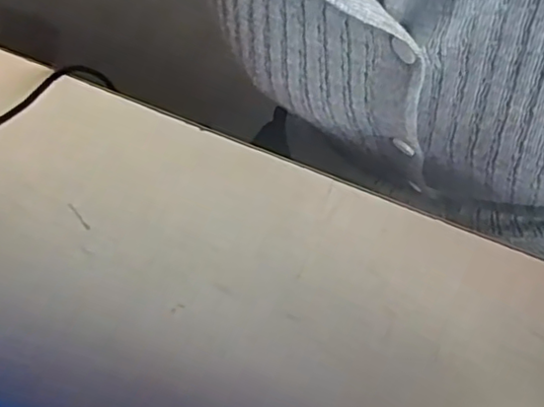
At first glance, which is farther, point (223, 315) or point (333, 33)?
point (223, 315)

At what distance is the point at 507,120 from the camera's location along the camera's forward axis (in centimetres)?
21.6

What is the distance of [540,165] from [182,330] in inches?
6.72

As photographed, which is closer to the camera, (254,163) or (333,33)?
(333,33)

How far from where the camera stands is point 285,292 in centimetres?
28.0

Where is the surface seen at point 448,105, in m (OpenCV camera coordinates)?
(0.068, -0.038, 0.229)

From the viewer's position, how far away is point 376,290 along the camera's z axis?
272mm

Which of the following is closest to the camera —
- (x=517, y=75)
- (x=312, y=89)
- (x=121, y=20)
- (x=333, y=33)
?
(x=517, y=75)

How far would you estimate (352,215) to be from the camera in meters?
0.287

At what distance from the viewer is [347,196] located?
29.0 centimetres

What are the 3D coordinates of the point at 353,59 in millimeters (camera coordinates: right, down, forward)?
(32, -56, 236)

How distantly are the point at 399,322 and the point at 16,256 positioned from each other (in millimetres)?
184

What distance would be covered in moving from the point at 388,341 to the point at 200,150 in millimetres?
131

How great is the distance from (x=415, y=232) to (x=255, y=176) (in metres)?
0.082

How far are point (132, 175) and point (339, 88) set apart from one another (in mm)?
120

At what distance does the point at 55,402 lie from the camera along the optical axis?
280mm

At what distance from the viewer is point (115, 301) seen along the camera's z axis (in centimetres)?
29.7

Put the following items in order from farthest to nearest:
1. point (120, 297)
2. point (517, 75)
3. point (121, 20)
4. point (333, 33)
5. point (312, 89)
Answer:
point (121, 20) > point (120, 297) > point (312, 89) > point (333, 33) > point (517, 75)

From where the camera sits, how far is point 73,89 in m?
0.336

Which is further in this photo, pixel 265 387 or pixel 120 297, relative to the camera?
pixel 120 297

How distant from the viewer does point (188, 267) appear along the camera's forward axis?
0.975ft

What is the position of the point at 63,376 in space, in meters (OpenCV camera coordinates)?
(-0.088, 0.075, 0.286)

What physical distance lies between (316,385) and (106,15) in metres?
0.323
